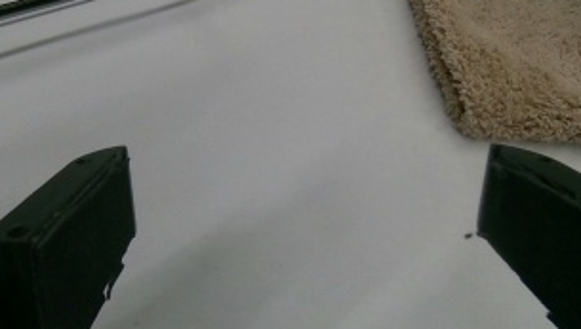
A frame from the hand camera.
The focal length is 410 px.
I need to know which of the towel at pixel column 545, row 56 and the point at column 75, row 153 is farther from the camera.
the towel at pixel column 545, row 56
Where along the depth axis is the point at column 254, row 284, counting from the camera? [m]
0.135 m
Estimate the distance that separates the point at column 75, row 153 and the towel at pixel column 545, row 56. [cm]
22.4 cm
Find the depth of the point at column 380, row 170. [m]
0.169 m
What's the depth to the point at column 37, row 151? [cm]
14.4 cm
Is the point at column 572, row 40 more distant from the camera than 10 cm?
yes
